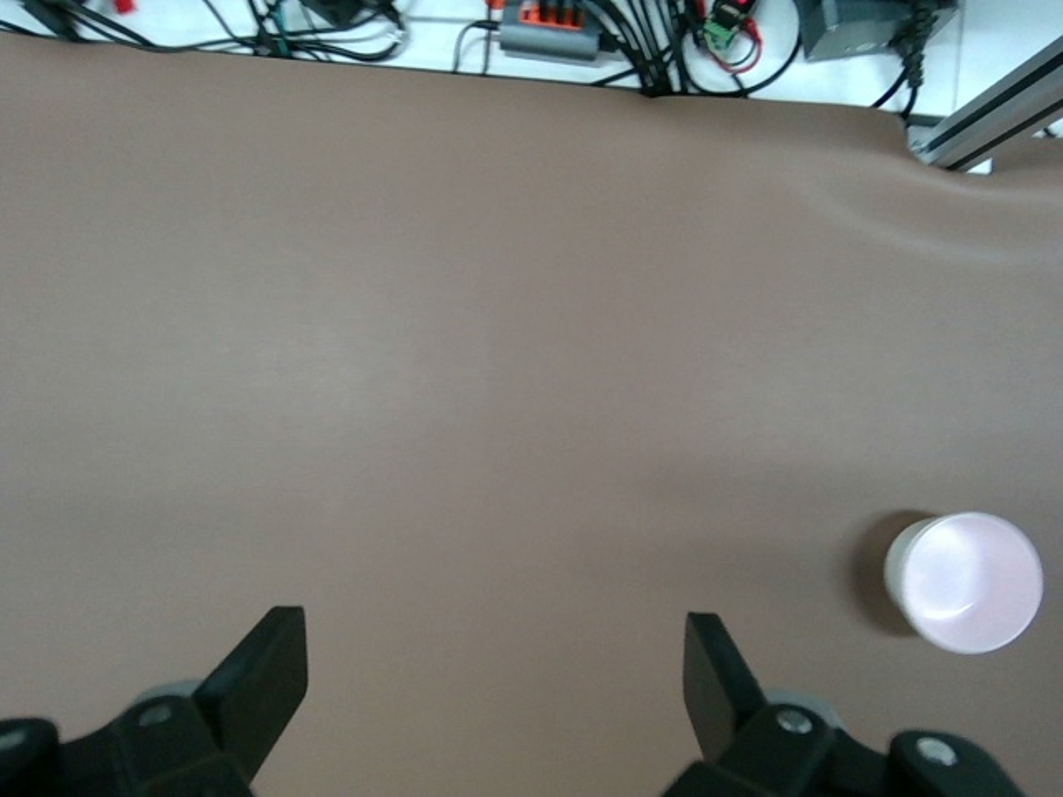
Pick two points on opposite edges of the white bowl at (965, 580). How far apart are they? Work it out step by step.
True size ≈ 12.1 cm
Opposite edges: (964, 513), (964, 653)
Size in pixels = 653 − 513 = 140 px
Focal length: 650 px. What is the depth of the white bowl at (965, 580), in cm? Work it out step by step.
Depth = focal length × true size / size in pixels = 650 × 12.1 / 140 = 56.2 cm
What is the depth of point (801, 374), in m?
0.606
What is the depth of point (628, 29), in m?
0.599
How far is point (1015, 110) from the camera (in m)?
0.504
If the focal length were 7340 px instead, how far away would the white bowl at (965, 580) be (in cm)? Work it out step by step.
Depth = focal length × true size / size in pixels = 7340 × 12.1 / 140 = 634.4 cm
